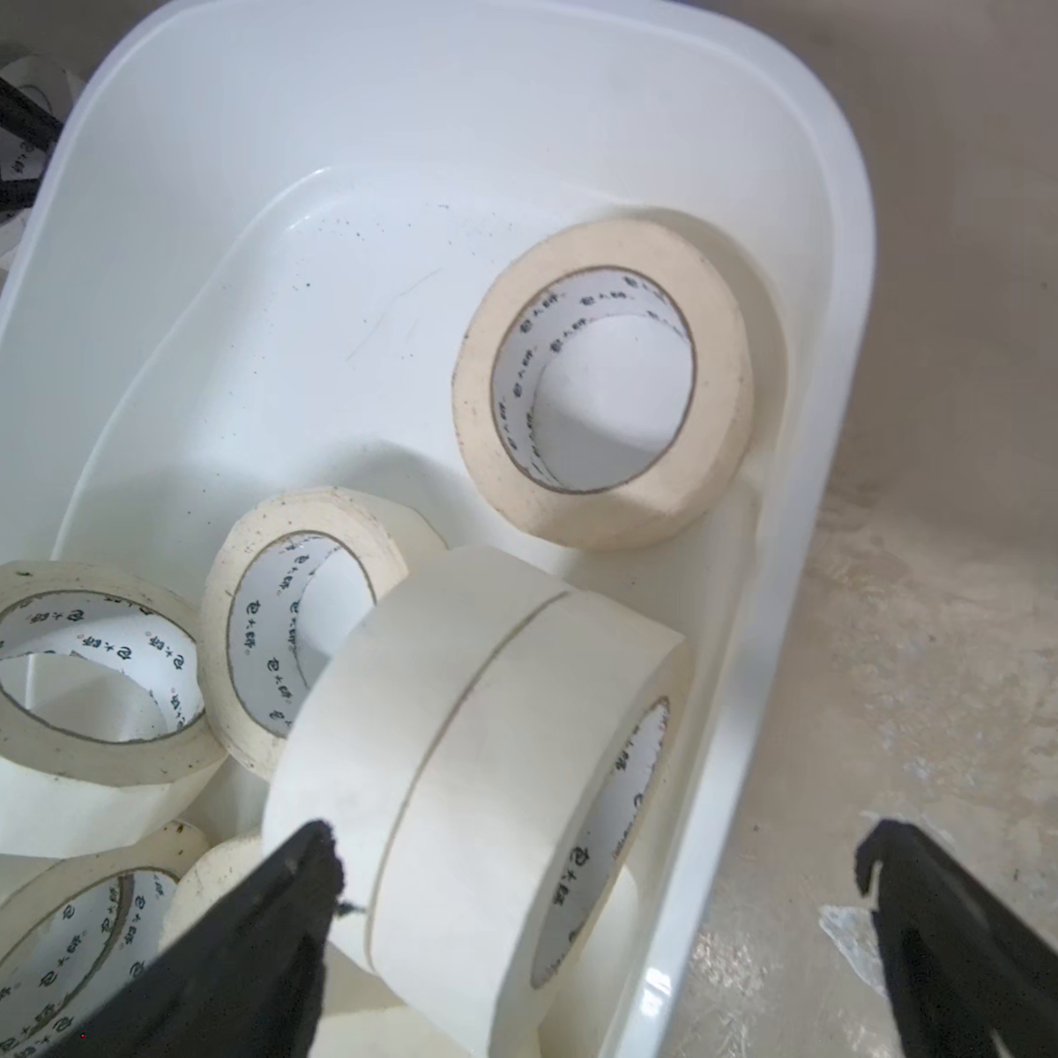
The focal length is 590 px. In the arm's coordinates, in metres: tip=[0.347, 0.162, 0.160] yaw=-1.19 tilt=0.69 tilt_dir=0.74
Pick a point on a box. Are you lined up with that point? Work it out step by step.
Box: pixel (832, 273)
Going straight down, the gripper lands at: (712, 729)
Error right in the image ≈ 0.043 m
Error up in the image ≈ 0.116 m
Image right, in the arm's axes = (cos(yaw), sin(yaw)) = (cos(-1.19), sin(-1.19)) = (0.372, -0.928)
Image up, in the arm's axes = (-sin(yaw), cos(yaw)) = (0.928, 0.372)
Move = error right × image right + error up × image up = 0.043 × (0.372, -0.928) + 0.116 × (0.928, 0.372) = (0.124, 0.003) m
Target = tip + move = (0.347, 0.162) + (0.124, 0.003) = (0.471, 0.165) m
Distance to move = √(0.124² + 0.003²) = 0.124 m
Lined up (within 0.02 m)? 0.124 ≥ 0.02, so no
